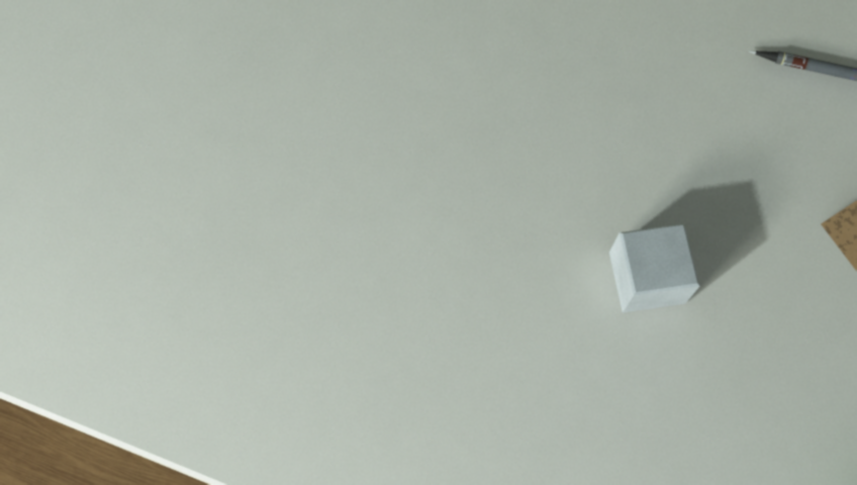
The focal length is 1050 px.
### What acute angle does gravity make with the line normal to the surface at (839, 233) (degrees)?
21°

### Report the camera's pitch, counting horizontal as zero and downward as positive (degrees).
70°

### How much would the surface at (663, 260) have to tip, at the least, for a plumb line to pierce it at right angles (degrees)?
0°

